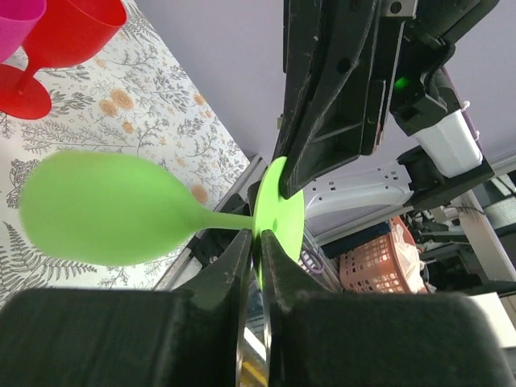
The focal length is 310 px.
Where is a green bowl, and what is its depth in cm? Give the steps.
Location: (105, 210)
Endpoints: (19, 206), (304, 214)
Size in the image = √((304 − 19)² + (214 − 206)²) = 285 px
True size ≈ 15.9 cm
Distance from the camera = focal length × true size ÷ size in the image = 310 × 15.9 ÷ 285 = 17.3 cm
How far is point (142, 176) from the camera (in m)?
0.17
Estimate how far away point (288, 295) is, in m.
0.08
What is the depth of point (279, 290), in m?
0.08
